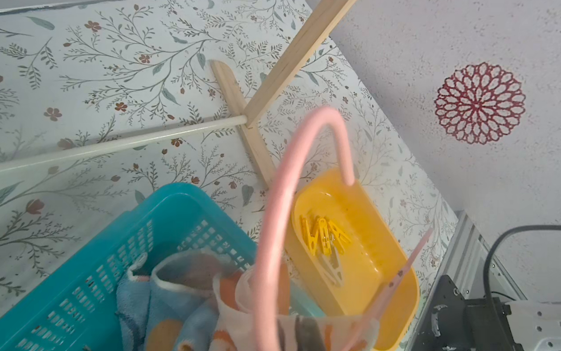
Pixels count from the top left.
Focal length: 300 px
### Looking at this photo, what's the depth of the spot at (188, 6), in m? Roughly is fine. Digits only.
0.52

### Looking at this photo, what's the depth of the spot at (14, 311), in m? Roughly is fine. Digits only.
0.22

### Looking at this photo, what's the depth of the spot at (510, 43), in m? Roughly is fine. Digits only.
0.54

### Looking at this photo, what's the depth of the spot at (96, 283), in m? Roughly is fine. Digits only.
0.28

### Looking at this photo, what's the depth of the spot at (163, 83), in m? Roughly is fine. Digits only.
0.45

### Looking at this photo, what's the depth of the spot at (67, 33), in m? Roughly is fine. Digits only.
0.41

